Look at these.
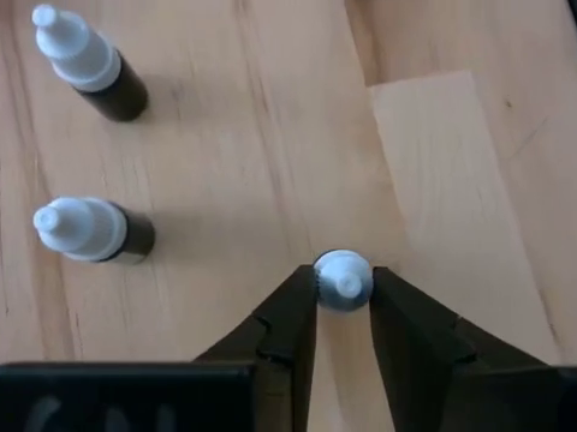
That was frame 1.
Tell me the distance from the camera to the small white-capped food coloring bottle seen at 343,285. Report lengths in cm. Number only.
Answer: 9.8
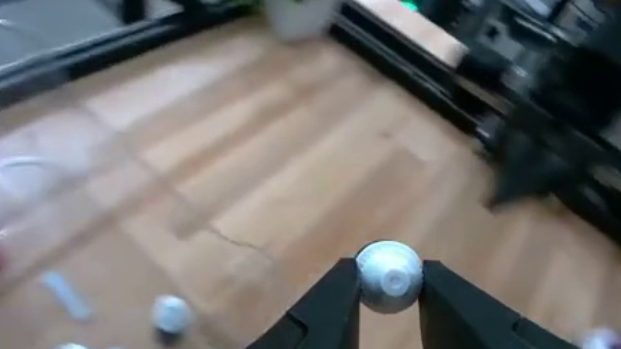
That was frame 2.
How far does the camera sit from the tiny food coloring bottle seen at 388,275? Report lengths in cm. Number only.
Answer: 9.5
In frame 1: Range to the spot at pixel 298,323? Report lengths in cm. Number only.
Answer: 7.1
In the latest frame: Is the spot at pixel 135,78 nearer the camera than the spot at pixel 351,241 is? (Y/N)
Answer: N
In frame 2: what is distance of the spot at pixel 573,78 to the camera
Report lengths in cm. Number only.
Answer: 29.5
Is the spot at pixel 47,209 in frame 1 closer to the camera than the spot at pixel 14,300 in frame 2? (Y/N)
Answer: Y
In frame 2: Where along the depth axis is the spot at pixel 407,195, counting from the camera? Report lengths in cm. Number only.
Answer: 43.3
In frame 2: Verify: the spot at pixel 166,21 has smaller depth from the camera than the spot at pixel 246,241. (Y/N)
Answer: N
